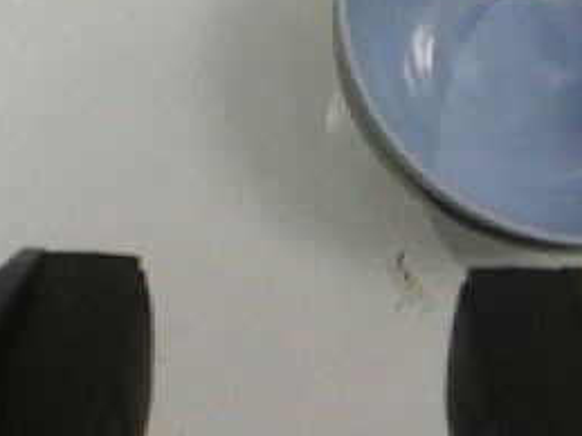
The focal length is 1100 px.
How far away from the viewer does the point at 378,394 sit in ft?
1.162

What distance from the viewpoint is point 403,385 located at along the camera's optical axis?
35.5 cm

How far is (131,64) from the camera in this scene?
378mm

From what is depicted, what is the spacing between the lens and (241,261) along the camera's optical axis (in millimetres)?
363

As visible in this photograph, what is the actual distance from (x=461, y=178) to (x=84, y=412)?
24.9 centimetres

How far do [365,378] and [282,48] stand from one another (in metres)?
0.114

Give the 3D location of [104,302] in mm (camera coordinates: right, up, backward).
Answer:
(-18, -8, -108)

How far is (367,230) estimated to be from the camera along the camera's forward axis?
36.4cm

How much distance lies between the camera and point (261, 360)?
0.357 m

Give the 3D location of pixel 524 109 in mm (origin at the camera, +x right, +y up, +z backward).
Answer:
(75, 35, -352)

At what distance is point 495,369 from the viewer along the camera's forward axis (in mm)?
97

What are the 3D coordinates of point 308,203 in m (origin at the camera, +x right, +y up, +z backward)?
(0.006, 0.005, -0.366)

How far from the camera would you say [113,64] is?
0.378 m

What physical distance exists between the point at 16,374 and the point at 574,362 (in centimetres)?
4.8

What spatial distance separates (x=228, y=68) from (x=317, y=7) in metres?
0.038

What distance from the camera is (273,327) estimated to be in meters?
0.359

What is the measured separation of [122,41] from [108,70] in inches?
0.45
